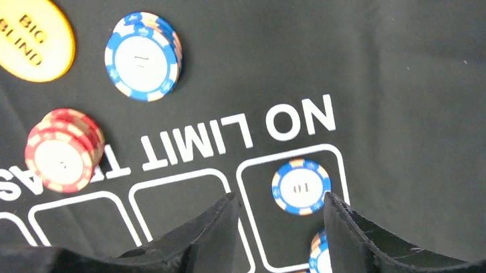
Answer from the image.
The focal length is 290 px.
Horizontally, the blue-rimmed chip at (x=300, y=180) is offset from the gripper to the right.
The camera depth at the yellow disc is 163 mm.
The fingertips would draw even with the blue-rimmed chip at (x=300, y=180) after a forward move of 43 mm.
In the photo, the yellow disc is found to the left of the gripper.
